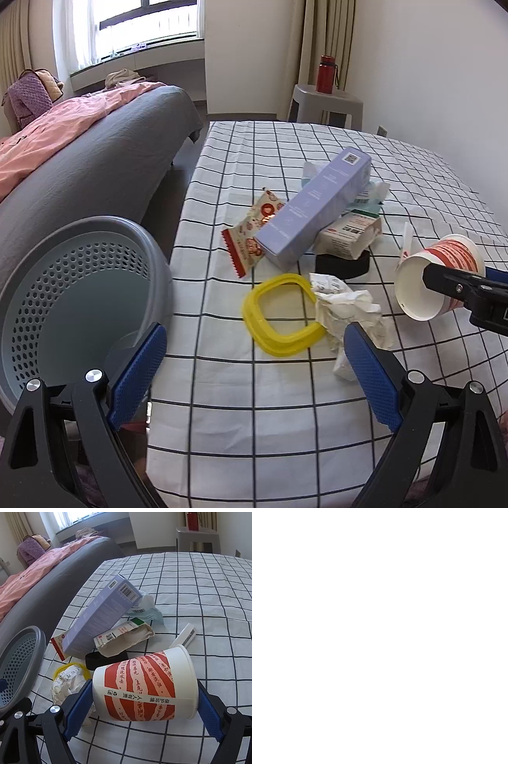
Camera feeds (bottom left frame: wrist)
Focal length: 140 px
1. How far away does the white straw wrapper located at (183, 637) sit from the point where this was shot?
(A) 19.8cm
(B) 10.1cm
A
2. Does the camera see the torn carton located at (122, 639) at a greater distance than the red-and-white paper cup located at (145, 687)?
(A) Yes
(B) No
A
3. Give me the depth of the spot at (173, 689).
(A) 9.0cm
(B) 13.5cm
A
4. Which has the larger distance to the camera, the spot at (82, 624) or the spot at (164, 757)?
(A) the spot at (164, 757)
(B) the spot at (82, 624)
B
5. distance camera the spot at (232, 678)
(A) 142.1cm
(B) 31.6cm
(C) 67.0cm
(D) 14.9cm
D
6. Estimate the distance from the camera to the spot at (192, 607).
(A) 15.3cm
(B) 24.2cm
(C) 9.7cm
B
7. Please report the distance between the lens and the spot at (87, 641).
(A) 105.0cm
(B) 48.2cm
(C) 22.1cm
C
8. How far into the scene is the spot at (99, 631), counting from the camera?
(A) 12.3cm
(B) 6.9cm
(C) 21.9cm
C
